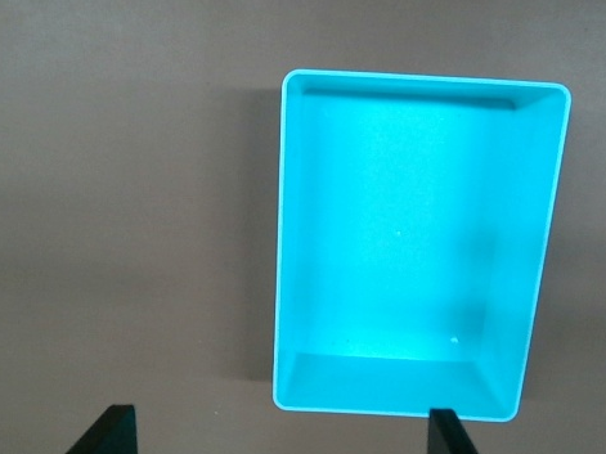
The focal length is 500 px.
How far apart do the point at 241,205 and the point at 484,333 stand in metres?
0.310

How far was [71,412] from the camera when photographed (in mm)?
617

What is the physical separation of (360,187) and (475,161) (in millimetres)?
123

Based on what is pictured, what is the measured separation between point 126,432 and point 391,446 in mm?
530

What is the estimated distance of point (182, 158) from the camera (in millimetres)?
539

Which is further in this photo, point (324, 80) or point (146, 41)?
point (146, 41)

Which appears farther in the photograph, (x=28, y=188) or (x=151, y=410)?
(x=151, y=410)

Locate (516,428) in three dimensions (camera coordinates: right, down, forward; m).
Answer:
(0.260, 0.246, 0.589)

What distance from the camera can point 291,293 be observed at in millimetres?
534

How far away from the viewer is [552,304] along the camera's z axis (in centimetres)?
55.2

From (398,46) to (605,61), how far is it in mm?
210

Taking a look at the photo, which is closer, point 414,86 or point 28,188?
point 414,86

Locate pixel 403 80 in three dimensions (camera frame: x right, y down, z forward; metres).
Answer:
(0.085, -0.123, 0.419)

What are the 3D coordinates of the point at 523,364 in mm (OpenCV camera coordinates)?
(209, 131, 462)

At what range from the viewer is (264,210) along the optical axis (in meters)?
0.547

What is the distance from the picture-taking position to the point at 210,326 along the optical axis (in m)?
0.581

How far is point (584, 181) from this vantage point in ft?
1.705

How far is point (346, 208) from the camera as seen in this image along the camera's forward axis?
0.541m

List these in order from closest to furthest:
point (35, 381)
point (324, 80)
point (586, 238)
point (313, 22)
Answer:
point (324, 80)
point (313, 22)
point (586, 238)
point (35, 381)

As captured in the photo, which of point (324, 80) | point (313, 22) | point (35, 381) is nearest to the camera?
point (324, 80)

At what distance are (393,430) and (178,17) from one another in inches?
20.64

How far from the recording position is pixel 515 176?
1.624 ft

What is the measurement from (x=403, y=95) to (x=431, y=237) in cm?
15.4
